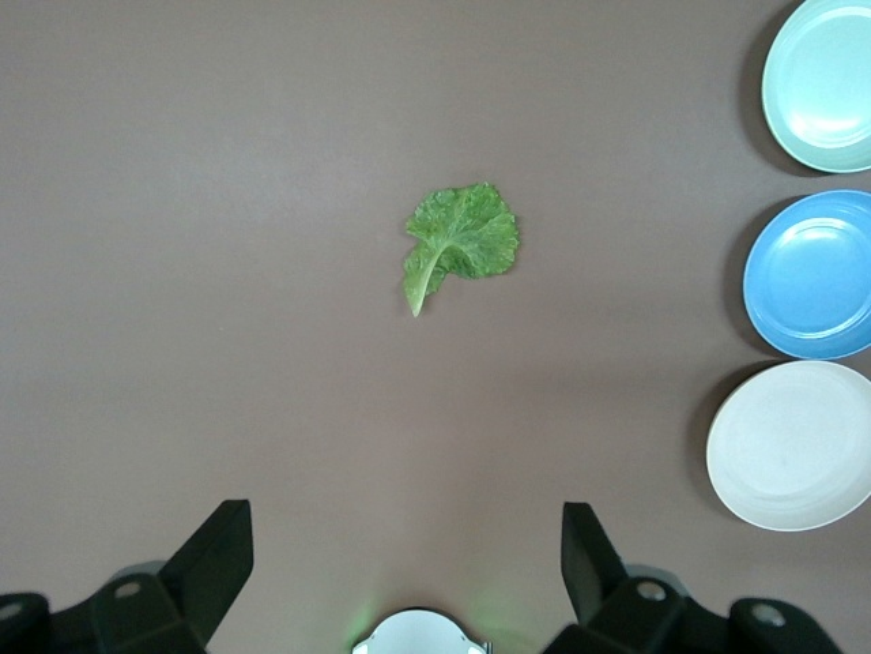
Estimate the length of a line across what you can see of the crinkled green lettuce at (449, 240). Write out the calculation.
True size: about 14.4 cm
Edge pixels: (403, 264), (511, 210)
Size in pixels = sqrt((511 - 403)^2 + (264 - 210)^2) = 121 px
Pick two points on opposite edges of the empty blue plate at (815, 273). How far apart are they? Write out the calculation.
True size: about 18.9 cm
Edge pixels: (806, 196), (806, 357)
Size in pixels = 357 - 196 = 161 px
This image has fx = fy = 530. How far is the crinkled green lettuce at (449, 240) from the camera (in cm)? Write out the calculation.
Depth = focal length * true size / size in pixels = 530 * 14.4 / 121 = 63.1 cm
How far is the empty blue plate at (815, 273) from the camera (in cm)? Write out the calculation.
Depth = focal length * true size / size in pixels = 530 * 18.9 / 161 = 62.2 cm
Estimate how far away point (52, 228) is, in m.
0.645
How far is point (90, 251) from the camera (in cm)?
64.9
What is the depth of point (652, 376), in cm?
66.2
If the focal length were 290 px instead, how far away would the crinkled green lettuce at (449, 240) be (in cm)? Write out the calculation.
Depth = focal length * true size / size in pixels = 290 * 14.4 / 121 = 34.5 cm
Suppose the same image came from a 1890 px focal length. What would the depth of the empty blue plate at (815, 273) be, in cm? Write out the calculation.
Depth = focal length * true size / size in pixels = 1890 * 18.9 / 161 = 221.9 cm
